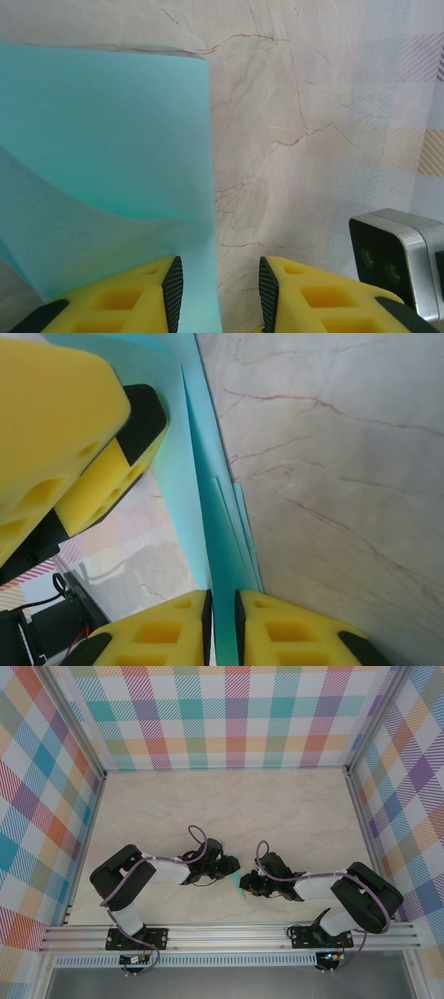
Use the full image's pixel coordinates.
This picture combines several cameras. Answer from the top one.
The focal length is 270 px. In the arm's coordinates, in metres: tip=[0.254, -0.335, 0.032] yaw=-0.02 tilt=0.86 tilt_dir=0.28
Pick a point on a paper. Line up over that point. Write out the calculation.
Paper: at (104, 138)
Spot straight below the gripper: (195, 257)
Error right in the picture ≈ -0.030 m
Error up in the picture ≈ 0.047 m
Picture right, in the arm's axes = (cos(yaw), sin(yaw)) = (cos(-0.02), sin(-0.02)) = (1.000, -0.020)
Picture up, in the arm's axes = (-sin(yaw), cos(yaw)) = (0.020, 1.000)
Move = error right * picture right + error up * picture up = -0.030 * (1.000, -0.020) + 0.047 * (0.020, 1.000) = (-0.029, 0.048) m
New position = tip + move = (0.254, -0.335) + (-0.029, 0.048) = (0.225, -0.287) m
Distance to move = sqrt((-0.029)^2 + 0.048^2) = 0.056 m
Lined up before the move (within 0.02 m)? 0.056 >= 0.02, so no
